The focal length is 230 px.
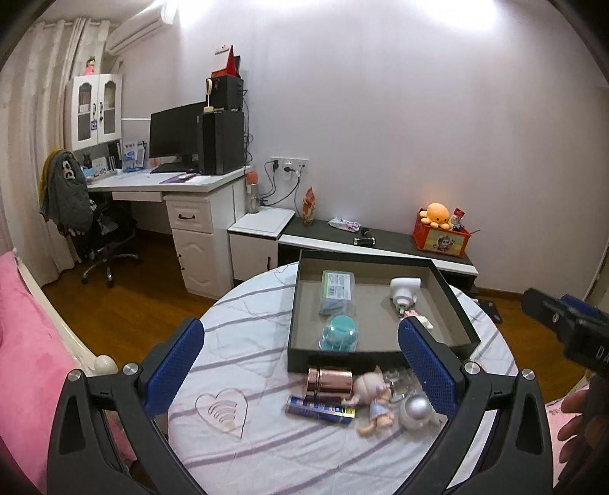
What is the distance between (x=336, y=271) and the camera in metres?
0.43

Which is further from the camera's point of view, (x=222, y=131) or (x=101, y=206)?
(x=101, y=206)

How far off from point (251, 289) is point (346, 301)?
172 millimetres

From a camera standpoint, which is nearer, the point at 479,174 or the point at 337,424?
the point at 337,424

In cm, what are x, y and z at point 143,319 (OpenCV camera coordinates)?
(-93.7, 41.5, 114.4)

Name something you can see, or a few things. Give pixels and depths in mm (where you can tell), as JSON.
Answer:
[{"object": "pink bed", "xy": [27, 343]}, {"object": "monitor", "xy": [171, 137], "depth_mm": 1310}, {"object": "battery pack", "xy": [322, 409], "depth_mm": 216}, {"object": "copper cylinder", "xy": [329, 381], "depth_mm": 230}, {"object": "doll", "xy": [375, 400], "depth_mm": 216}, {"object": "silver ball", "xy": [415, 411], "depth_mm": 192}]

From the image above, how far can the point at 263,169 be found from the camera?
1.45 m

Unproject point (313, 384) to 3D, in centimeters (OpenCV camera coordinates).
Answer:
(1.6, 14.7, 22.8)

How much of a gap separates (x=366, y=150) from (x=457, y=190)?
0.65 metres

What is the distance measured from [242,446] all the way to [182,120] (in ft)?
5.47

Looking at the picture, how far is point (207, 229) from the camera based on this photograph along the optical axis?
1.13 metres

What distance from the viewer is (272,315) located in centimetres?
36.5

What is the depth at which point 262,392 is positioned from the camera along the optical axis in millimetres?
246

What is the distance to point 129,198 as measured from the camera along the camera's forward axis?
1.15 metres

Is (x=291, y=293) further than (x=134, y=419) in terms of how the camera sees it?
Yes

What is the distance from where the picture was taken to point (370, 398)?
0.22m

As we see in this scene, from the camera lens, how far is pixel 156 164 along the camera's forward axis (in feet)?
5.15

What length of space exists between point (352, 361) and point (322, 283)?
16.0 centimetres
